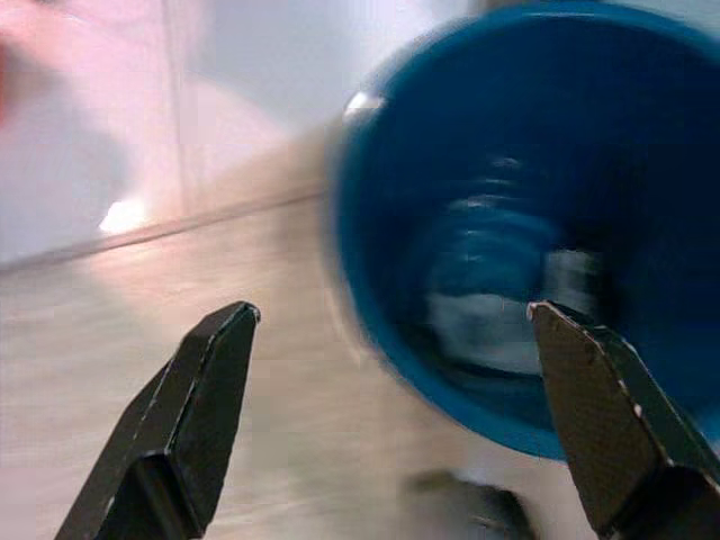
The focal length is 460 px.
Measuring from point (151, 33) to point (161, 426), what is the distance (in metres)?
0.89

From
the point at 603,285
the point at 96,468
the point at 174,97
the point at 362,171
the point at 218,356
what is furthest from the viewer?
the point at 174,97

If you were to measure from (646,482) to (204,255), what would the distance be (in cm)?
63.7

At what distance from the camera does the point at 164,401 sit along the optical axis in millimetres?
73

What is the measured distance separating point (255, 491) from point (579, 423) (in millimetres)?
540

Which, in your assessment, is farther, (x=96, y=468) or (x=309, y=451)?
(x=309, y=451)

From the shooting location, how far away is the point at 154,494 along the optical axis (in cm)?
6.7

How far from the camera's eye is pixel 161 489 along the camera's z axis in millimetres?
68

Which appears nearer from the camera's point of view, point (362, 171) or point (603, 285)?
point (362, 171)

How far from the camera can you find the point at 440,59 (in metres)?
0.31

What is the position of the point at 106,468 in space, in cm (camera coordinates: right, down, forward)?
(-3.6, 2.8, 6.4)

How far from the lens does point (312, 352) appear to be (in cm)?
57.6

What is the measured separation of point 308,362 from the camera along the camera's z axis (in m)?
0.57

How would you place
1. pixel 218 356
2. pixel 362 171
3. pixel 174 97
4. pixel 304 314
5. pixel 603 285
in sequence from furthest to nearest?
pixel 174 97, pixel 304 314, pixel 603 285, pixel 362 171, pixel 218 356

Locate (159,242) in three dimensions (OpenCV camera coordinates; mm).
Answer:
(-297, -40, 660)

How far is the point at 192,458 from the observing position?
0.07 meters

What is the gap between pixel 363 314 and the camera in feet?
0.83

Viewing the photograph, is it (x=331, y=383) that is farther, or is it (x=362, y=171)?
(x=331, y=383)

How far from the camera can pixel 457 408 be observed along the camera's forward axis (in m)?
0.23

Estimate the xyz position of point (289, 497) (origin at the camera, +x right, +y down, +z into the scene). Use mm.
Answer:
(-87, 269, 534)

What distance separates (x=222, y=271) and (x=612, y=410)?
60.5 centimetres

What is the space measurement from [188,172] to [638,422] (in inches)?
27.92
